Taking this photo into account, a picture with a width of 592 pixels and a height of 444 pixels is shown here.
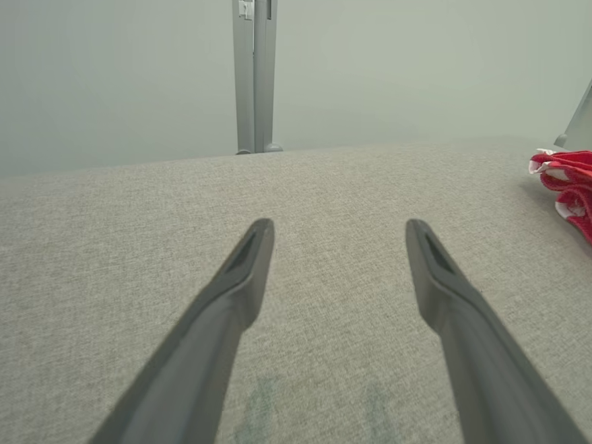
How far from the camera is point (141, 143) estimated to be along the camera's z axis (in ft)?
1.839

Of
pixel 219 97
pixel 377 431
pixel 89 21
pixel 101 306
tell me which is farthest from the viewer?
pixel 219 97

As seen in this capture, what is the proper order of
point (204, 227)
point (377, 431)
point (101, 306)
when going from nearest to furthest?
1. point (377, 431)
2. point (101, 306)
3. point (204, 227)

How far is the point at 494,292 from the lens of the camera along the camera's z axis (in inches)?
7.90

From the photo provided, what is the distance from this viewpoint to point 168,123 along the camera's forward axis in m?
0.559

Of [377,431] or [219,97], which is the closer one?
[377,431]

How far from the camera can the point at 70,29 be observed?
0.448m

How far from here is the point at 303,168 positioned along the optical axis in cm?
30.1

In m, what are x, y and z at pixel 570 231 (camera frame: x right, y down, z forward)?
(0.241, 0.009, 0.262)

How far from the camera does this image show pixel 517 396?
5.7 cm

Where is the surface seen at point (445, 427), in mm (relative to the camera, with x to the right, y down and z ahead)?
(65, 89, 137)

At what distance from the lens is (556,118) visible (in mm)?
818

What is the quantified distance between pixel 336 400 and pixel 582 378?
0.133 metres

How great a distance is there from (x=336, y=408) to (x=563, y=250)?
226 mm

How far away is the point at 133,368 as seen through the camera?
148 mm

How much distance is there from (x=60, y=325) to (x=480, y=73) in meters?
0.774

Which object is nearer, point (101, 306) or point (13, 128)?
point (101, 306)

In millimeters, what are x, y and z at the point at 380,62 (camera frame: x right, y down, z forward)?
(143, -272, 540)

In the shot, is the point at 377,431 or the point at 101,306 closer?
the point at 377,431

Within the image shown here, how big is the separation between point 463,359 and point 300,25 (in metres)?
0.520

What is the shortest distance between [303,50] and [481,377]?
1.752ft

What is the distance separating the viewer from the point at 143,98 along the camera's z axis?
0.527 meters

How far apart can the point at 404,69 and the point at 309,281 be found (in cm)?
51.8
